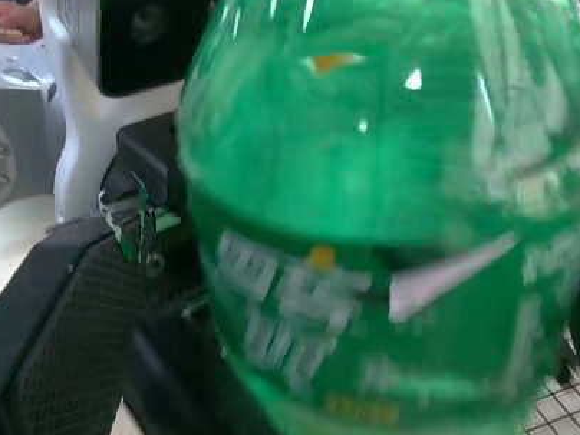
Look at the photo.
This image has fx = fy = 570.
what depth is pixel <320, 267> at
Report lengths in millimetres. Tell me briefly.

Pixel <320, 267> lies at roughly 68 mm from the camera.

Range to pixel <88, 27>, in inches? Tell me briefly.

From where the picture was taken, pixel <88, 27> is about 4 in away.

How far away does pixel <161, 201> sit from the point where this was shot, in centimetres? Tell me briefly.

Seen from the camera, pixel <161, 201> lies at a depth of 12 cm.

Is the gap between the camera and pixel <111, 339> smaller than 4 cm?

no

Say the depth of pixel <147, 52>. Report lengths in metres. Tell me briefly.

In this image, the depth of pixel <147, 52> is roughly 0.12 m.

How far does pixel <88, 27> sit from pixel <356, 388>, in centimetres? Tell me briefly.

The 3D distance between pixel <356, 388> and pixel <88, 27> comes to 8 cm.

